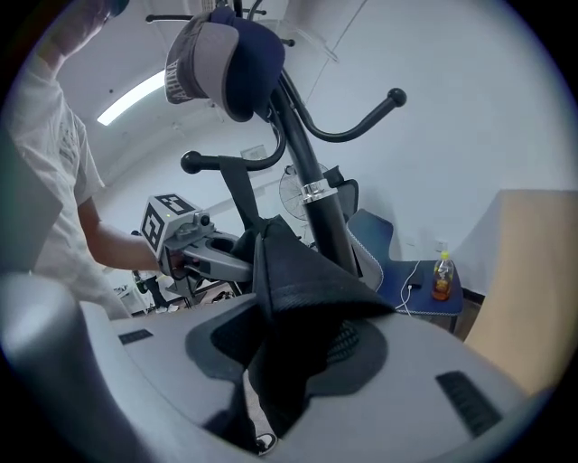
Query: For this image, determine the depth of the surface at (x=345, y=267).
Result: 18.5 cm.
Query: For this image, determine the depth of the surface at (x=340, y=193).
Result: 105.8 cm.
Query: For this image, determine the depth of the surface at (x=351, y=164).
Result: 122.1 cm.
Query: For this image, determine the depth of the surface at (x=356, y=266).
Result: 19.3 cm.
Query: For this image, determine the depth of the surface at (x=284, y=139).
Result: 15.2 cm.
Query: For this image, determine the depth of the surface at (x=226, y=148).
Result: 216.0 cm.
